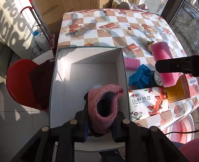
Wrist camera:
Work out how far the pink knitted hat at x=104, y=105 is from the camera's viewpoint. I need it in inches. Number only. 3.8
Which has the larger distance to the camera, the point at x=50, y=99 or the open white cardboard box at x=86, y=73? open white cardboard box at x=86, y=73
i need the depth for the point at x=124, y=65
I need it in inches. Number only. 10.1
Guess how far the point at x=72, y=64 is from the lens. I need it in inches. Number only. 14.2
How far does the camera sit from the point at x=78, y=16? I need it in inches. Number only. 18.3
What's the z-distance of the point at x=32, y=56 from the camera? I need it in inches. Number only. 34.9
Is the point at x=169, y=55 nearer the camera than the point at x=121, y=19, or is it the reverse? point at x=169, y=55
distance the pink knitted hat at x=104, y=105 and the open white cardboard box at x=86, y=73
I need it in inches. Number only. 10.4
